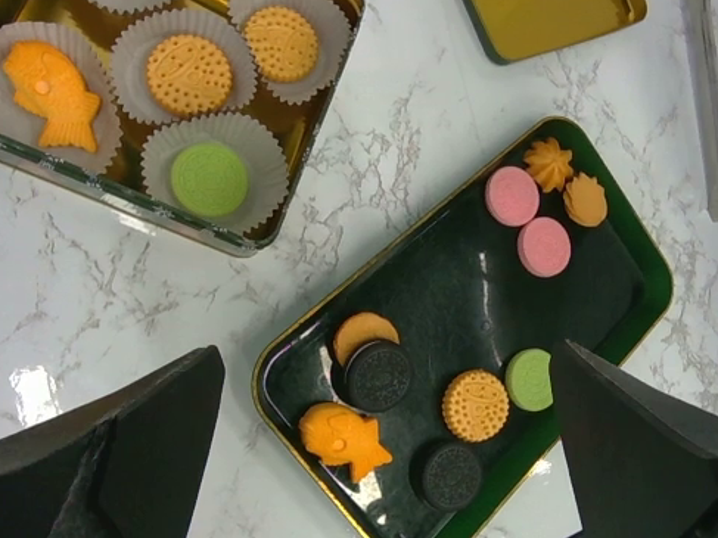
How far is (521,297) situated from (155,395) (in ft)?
1.147

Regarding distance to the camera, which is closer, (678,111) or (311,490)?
(311,490)

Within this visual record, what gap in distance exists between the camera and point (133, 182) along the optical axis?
0.327 metres

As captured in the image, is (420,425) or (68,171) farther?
(420,425)

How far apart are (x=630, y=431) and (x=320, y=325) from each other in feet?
0.920

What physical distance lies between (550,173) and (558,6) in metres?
0.152

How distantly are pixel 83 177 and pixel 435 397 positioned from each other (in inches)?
9.78

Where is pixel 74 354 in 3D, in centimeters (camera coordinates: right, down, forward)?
(-15.5, 4.7, 32.1)

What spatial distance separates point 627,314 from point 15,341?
424mm

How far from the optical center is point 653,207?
0.483 metres

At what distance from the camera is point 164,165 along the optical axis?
33.0cm

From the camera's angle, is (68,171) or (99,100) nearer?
(68,171)

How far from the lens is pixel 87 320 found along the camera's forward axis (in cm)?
32.6

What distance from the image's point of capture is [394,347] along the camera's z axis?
0.357 meters

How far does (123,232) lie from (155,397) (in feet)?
0.829

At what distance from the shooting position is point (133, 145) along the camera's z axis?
0.331m

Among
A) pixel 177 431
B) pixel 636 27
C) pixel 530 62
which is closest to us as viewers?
pixel 177 431

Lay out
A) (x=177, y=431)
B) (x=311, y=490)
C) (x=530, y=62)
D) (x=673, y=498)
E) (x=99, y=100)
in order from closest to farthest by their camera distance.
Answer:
(x=673, y=498)
(x=177, y=431)
(x=99, y=100)
(x=311, y=490)
(x=530, y=62)

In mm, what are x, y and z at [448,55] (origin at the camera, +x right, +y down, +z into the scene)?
(67, -159, 429)

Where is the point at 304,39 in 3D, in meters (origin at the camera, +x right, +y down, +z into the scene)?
(-0.034, -0.145, 0.370)

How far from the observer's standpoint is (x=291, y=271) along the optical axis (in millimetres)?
368

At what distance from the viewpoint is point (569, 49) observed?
0.472 meters

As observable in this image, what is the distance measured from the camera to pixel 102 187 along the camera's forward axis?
0.969 feet
